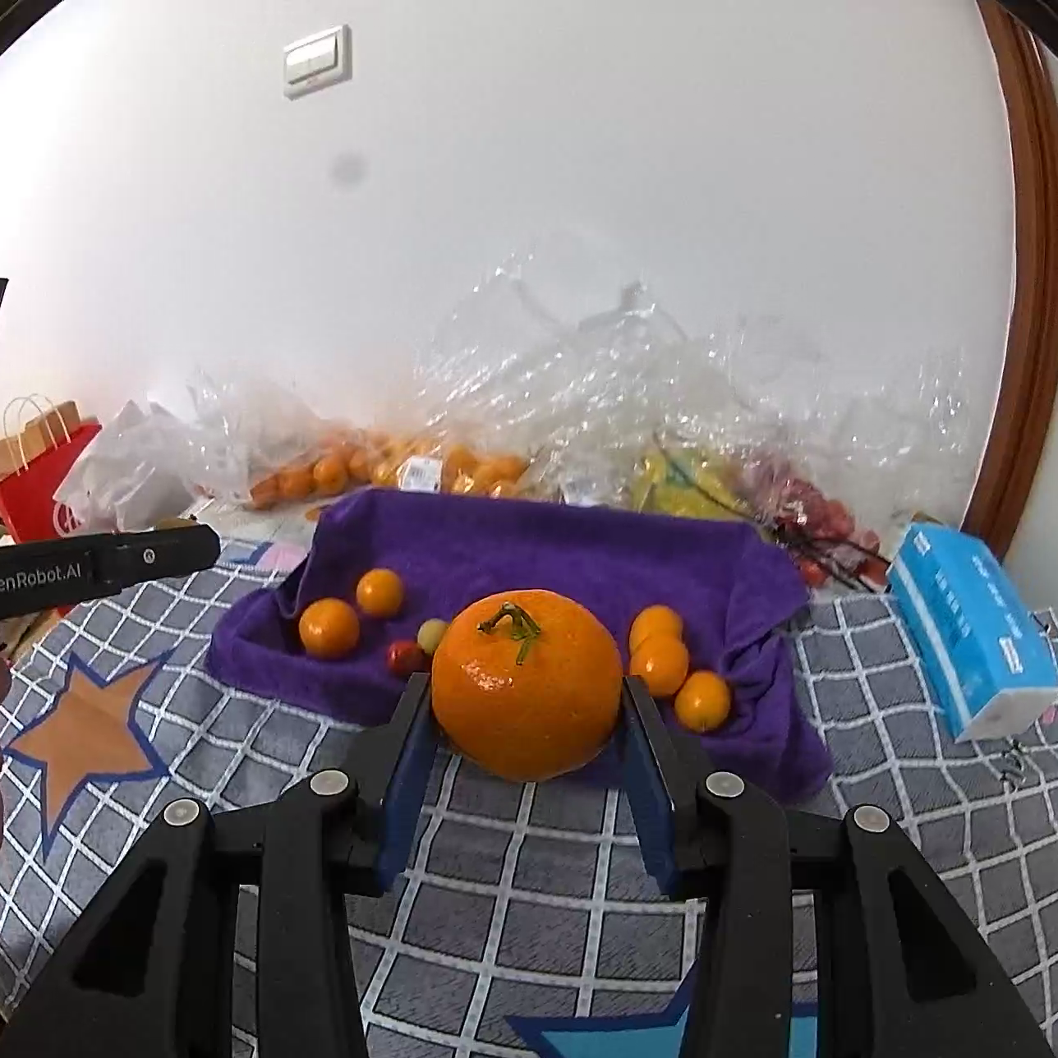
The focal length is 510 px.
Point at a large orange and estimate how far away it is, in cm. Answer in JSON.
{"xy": [524, 702], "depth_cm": 9.7}
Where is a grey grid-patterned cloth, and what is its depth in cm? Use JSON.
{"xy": [524, 906], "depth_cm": 18.9}
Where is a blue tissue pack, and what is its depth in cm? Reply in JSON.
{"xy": [939, 580], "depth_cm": 26.1}
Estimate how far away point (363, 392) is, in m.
0.555
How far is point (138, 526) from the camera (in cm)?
54.7
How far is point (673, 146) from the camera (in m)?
0.340
